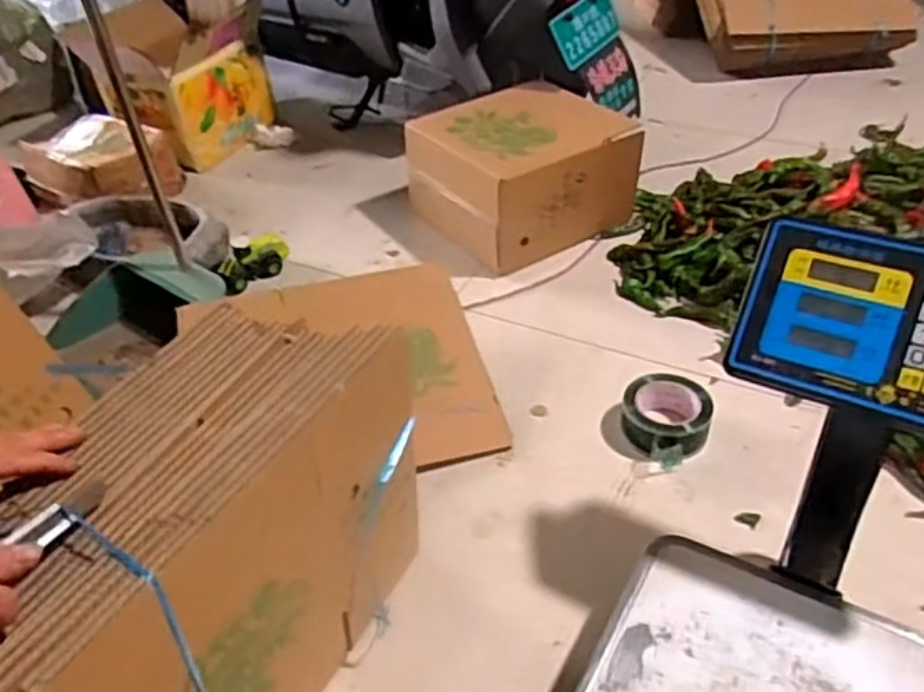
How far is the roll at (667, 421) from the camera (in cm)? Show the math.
Edge pixels: (665, 372), (665, 469)
Physical span ≈ 12.8 cm
Apparent span = 469 - 372 = 97 px
Focal length ≈ 780 px
Depth = focal length · physical span / apparent span = 780 · 12.8 / 97 = 102.9 cm
